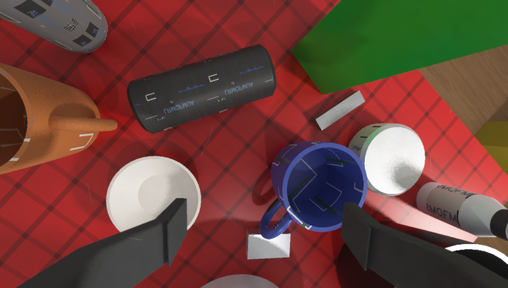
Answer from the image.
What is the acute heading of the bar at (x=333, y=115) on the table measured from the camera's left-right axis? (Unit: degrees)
33
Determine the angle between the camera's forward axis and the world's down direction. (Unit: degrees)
10
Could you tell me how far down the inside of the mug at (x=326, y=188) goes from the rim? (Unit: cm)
6
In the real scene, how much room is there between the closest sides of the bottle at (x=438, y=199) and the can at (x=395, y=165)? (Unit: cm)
4
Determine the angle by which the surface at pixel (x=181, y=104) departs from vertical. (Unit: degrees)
66
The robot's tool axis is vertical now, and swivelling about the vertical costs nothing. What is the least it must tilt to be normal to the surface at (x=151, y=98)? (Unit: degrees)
3
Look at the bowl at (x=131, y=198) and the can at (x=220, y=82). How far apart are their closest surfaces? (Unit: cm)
2
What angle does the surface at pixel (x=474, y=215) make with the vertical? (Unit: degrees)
28
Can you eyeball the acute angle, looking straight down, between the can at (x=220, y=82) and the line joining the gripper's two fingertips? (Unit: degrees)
20
